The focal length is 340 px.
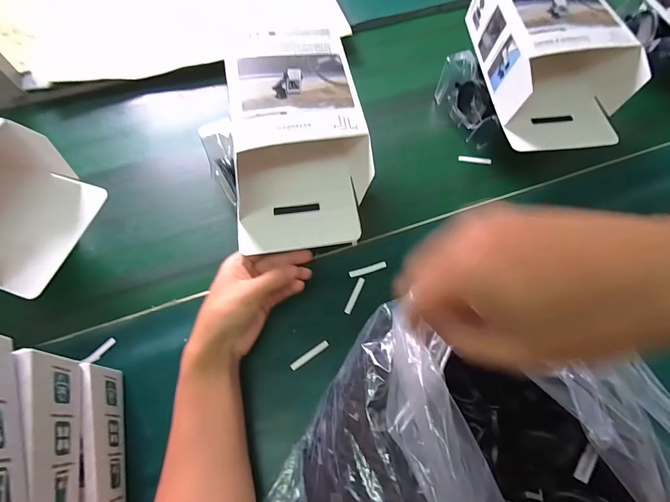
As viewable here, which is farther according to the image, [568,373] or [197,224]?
[197,224]

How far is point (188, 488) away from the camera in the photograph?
0.857 ft

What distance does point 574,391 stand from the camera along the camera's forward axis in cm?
27.4

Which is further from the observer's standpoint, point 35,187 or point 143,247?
point 143,247

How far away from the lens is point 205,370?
11.71 inches

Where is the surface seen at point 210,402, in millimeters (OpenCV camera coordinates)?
(-107, 130, 291)

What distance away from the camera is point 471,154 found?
0.503 meters

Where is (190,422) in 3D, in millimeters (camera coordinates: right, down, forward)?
(-119, 141, 280)

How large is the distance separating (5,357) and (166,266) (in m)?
0.242

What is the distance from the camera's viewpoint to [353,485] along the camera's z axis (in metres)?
0.266

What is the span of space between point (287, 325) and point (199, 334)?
0.339 feet

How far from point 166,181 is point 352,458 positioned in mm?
437

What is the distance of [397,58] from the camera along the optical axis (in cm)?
58.8

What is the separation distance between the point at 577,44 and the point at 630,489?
1.454 ft

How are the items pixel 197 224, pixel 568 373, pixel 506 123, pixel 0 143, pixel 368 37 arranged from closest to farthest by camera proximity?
pixel 568 373 < pixel 0 143 < pixel 506 123 < pixel 197 224 < pixel 368 37

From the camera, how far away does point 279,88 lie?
35.2cm

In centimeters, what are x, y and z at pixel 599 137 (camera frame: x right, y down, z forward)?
(33.3, -14.4, 43.1)

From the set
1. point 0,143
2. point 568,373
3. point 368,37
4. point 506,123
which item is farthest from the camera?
point 368,37

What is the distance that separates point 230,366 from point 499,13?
20.67 inches

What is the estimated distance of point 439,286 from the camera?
0.163 m

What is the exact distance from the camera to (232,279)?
1.099 ft

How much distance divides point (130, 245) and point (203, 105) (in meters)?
0.246
